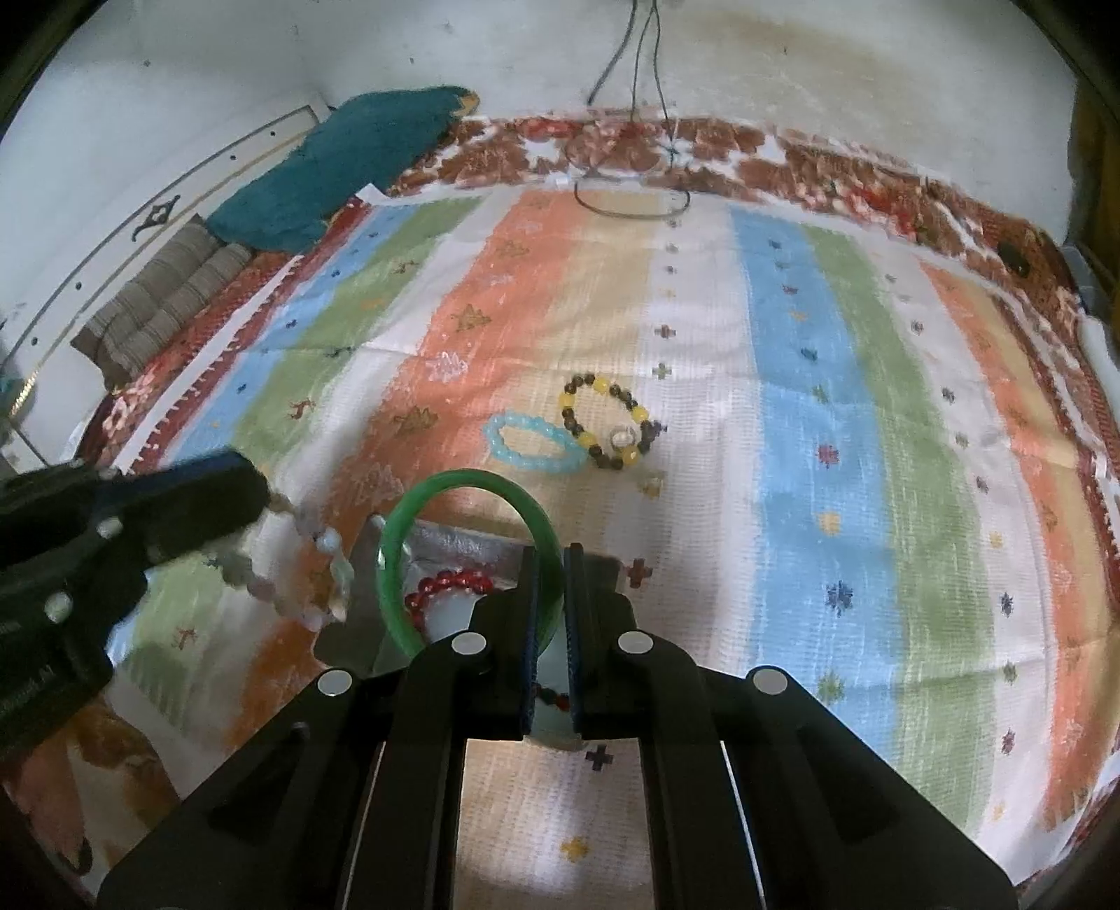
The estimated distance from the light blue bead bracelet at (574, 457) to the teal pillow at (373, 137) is 82.8cm.
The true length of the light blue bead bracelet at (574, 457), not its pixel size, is 8.0cm.
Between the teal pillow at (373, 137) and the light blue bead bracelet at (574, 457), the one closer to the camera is the light blue bead bracelet.
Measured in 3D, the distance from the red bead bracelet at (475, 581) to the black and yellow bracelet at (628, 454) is 13.6cm.
